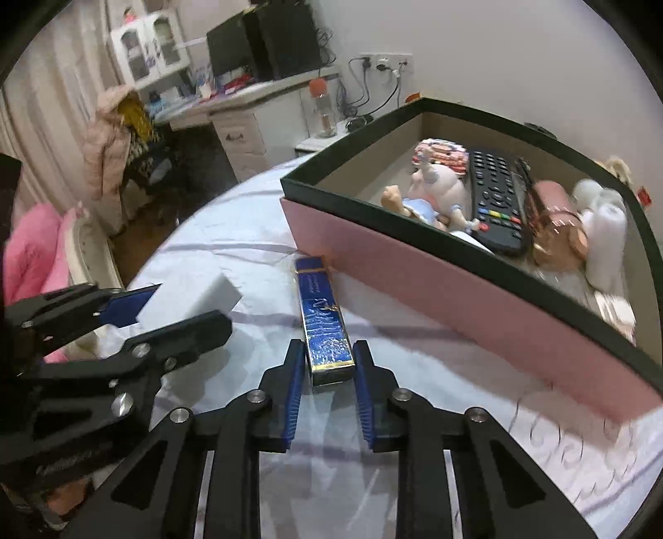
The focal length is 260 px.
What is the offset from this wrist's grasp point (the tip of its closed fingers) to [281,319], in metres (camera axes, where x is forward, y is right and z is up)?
(0.019, -0.028, 0.016)

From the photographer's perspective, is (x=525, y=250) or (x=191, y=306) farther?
(x=525, y=250)

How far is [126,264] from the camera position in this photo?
1381 mm

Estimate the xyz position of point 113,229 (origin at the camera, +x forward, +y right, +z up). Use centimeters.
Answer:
(151.3, -174.5, 44.8)

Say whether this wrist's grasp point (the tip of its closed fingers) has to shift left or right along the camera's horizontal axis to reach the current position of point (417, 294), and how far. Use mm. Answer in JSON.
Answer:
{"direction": "right", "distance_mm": 46}

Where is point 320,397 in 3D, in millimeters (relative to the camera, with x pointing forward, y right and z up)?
(118, -3, -56)

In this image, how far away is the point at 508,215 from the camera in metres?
0.148

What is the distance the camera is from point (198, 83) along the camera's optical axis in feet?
4.438

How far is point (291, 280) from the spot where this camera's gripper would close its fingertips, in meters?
0.057

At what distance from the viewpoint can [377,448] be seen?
65mm

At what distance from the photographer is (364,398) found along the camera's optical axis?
8.4 centimetres

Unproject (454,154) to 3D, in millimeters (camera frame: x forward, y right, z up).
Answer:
(189, 115, 117)

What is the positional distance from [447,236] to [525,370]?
0.290 ft

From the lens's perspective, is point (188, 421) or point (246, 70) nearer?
point (188, 421)

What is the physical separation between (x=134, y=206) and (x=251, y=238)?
87.26 inches

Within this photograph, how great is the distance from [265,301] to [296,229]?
50mm

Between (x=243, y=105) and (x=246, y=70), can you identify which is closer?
(x=243, y=105)

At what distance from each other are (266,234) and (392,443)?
169 millimetres

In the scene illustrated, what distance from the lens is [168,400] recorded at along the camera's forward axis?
0.123 m

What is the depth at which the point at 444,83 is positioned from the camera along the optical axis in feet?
2.216

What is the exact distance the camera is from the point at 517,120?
589 mm

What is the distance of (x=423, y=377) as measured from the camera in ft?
0.380

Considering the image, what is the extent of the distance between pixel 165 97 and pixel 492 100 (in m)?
2.290

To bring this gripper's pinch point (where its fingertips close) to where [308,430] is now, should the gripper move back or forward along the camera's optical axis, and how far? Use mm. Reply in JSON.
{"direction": "back", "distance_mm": 20}

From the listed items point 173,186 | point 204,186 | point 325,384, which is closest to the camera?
point 325,384

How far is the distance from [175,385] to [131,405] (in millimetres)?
85

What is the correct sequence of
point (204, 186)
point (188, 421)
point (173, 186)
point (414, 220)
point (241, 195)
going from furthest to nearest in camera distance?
point (204, 186)
point (173, 186)
point (241, 195)
point (414, 220)
point (188, 421)
